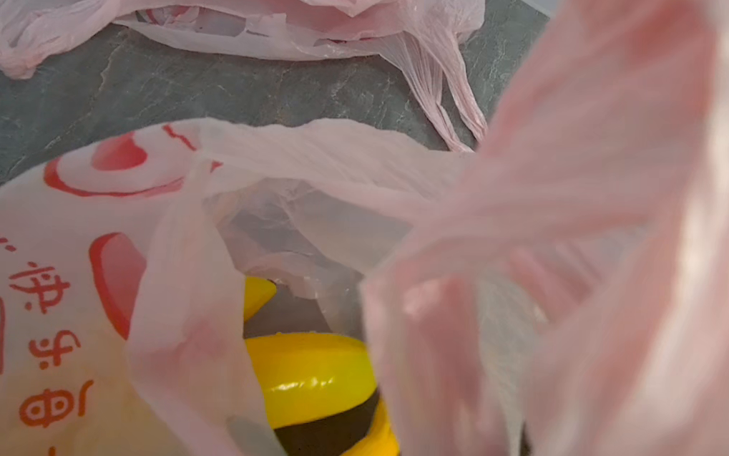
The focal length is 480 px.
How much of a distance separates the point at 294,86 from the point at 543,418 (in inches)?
15.88

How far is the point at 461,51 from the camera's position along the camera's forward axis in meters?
0.48

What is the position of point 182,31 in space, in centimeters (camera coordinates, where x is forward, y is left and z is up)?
(42.2, 14.2, 15.2)

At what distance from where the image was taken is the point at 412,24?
17.19 inches

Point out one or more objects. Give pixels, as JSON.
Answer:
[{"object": "banana", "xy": [310, 374]}, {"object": "blurred handle", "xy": [669, 240]}]

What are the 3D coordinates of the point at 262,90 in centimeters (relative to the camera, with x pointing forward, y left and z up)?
(42.8, 8.2, 11.1)

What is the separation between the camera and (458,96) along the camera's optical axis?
1.409ft

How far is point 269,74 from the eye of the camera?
17.20 inches

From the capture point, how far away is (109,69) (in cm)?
42.4

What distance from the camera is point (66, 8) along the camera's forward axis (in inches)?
14.52

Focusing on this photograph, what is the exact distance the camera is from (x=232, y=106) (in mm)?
419

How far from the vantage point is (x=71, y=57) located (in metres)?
0.43
